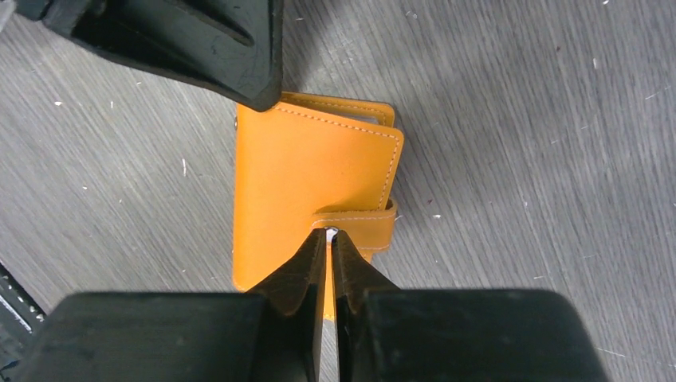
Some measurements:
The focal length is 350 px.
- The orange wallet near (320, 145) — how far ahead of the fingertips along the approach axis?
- About 3.2 centimetres along the axis.
